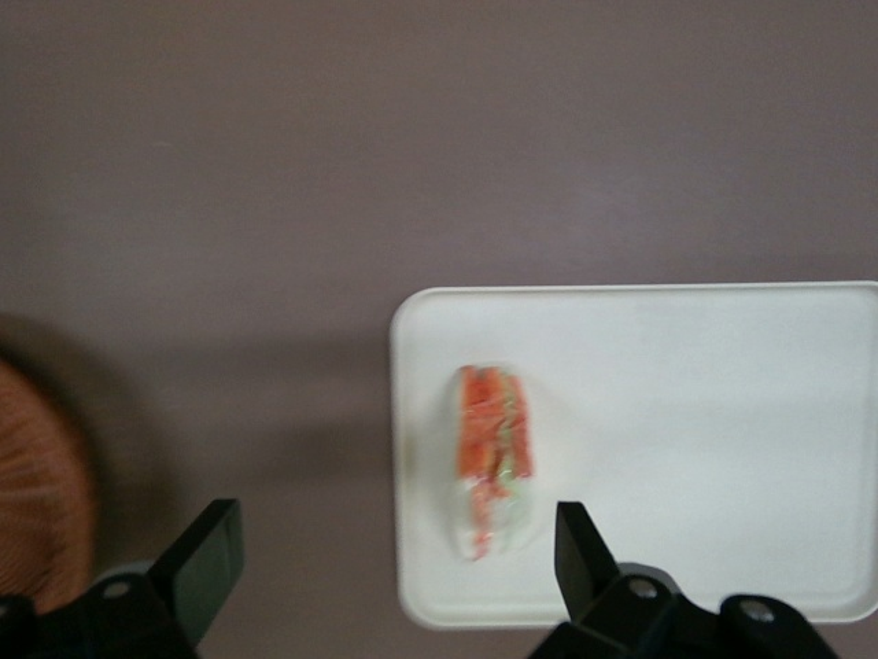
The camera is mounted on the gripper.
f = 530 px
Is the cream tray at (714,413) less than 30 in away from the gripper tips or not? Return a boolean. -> True
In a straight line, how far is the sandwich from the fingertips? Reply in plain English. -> That's about 8.0 in.
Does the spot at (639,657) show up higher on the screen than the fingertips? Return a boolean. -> False.
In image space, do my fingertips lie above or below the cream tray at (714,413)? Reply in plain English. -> In the photo, the fingertips are below the cream tray at (714,413).
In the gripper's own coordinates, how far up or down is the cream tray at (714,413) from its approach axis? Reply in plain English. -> You'd move 1.8 in down.
